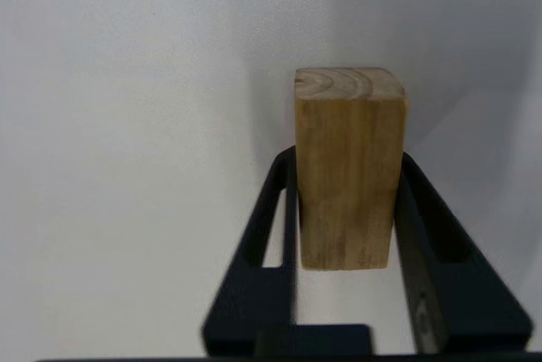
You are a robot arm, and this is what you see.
[INFO] the light wooden block at (350, 169) width estimate: 0.03 m.
[INFO] the light wooden block at (350, 169) measured length: 0.06 m.
[INFO] the light wooden block at (350, 169) depth estimate: 0.09 m.
